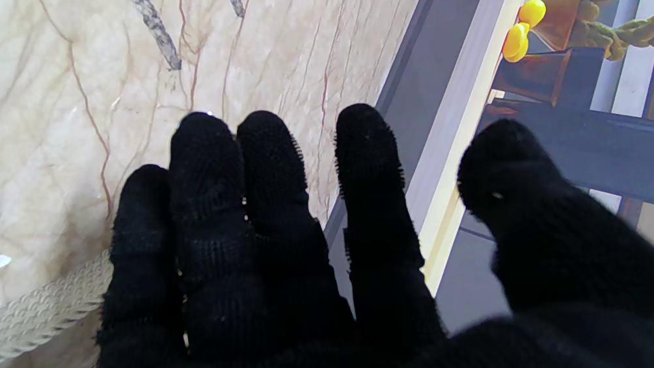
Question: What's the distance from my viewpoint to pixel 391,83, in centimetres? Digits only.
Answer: 49.7

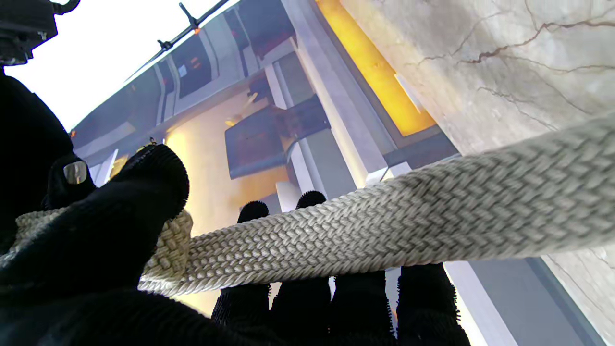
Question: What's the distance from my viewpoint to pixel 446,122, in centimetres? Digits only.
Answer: 44.4

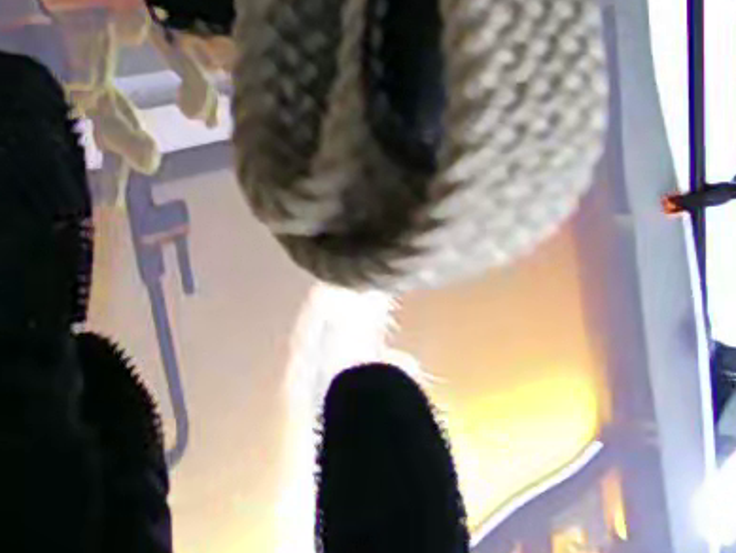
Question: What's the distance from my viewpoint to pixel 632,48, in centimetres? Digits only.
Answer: 115.6

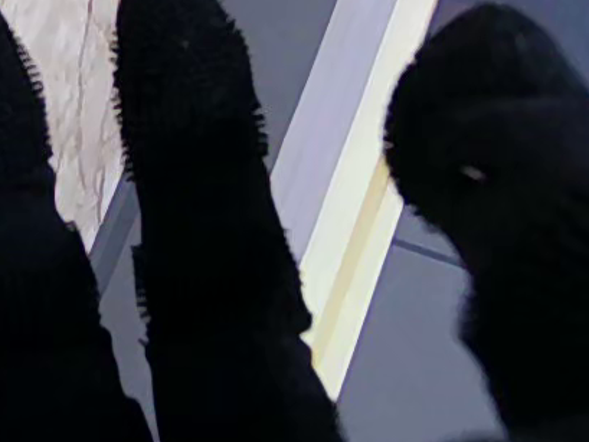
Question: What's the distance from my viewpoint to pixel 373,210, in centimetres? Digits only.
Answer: 43.7

